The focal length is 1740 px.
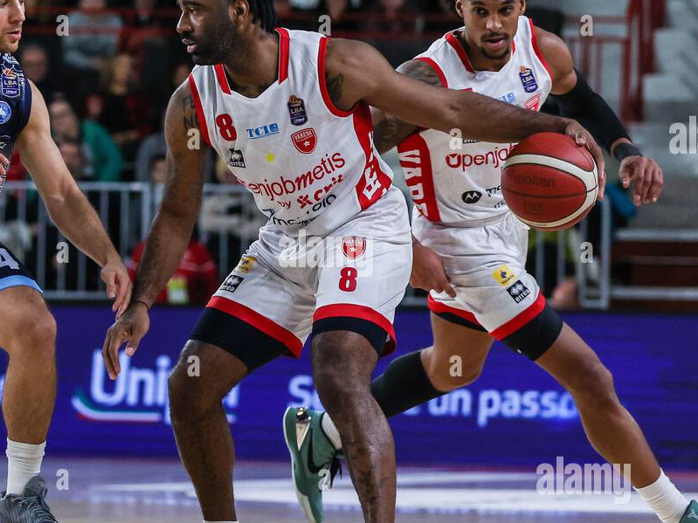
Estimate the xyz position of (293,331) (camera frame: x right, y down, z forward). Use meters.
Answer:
(-0.20, 0.25, 6.16)

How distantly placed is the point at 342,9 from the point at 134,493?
293 inches

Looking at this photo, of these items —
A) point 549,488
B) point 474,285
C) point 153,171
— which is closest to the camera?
point 474,285

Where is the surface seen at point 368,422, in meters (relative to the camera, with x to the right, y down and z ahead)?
(0.06, 0.53, 5.68)

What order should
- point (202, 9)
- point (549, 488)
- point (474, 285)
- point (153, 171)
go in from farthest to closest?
point (153, 171) > point (549, 488) > point (474, 285) > point (202, 9)

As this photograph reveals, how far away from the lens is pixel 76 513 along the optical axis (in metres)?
8.97

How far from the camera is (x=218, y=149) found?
614 centimetres

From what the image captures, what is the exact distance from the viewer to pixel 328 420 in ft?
25.4

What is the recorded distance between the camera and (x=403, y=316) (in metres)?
12.9

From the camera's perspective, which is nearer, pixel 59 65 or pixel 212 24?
pixel 212 24

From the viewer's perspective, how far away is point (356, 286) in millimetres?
5938

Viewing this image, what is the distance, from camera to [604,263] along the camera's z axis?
546 inches

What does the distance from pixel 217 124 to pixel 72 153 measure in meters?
8.43

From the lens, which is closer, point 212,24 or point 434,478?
point 212,24

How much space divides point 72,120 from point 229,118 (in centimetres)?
864

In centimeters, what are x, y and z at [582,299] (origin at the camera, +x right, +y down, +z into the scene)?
(188, 30, 1402)

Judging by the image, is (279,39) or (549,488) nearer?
(279,39)

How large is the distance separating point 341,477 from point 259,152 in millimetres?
5958

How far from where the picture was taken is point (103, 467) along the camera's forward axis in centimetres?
1240

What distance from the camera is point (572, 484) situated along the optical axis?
11800mm

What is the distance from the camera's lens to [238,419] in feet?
42.9

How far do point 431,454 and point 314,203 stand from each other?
273 inches

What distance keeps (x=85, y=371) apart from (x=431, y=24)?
575 cm
